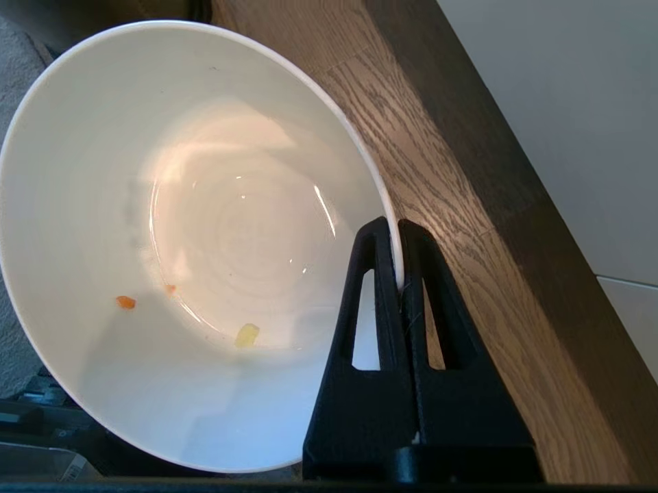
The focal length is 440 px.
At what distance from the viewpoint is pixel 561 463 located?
62.4 cm

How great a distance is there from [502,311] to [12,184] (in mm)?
601

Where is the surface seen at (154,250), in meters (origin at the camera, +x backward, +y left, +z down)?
(-0.177, 0.068, 0.002)

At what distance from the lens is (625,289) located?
46.0 centimetres

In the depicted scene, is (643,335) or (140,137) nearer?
(140,137)

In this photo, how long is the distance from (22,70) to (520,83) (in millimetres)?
649

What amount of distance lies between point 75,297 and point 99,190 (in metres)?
0.04

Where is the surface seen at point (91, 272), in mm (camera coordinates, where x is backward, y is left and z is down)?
(-166, 86, 10)

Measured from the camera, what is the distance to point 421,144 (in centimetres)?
62.2

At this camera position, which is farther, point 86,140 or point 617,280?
point 617,280

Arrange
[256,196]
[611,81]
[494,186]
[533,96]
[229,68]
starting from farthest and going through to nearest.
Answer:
[494,186] → [533,96] → [611,81] → [256,196] → [229,68]

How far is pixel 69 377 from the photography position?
0.510ft

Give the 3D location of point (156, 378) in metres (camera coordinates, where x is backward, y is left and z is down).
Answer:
(-0.169, 0.064, 0.049)

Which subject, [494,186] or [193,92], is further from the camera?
[494,186]

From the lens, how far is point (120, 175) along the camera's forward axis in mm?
163

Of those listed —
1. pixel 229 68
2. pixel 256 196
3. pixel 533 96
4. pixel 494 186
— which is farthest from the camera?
pixel 494 186

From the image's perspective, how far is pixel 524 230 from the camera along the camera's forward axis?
0.62m

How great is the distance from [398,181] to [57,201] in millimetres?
513

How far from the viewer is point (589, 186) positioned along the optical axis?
421mm

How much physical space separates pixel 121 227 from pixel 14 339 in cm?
60.6

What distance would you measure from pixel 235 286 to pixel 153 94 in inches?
3.04

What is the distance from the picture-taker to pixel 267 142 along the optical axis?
0.520 ft

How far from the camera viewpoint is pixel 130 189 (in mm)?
167
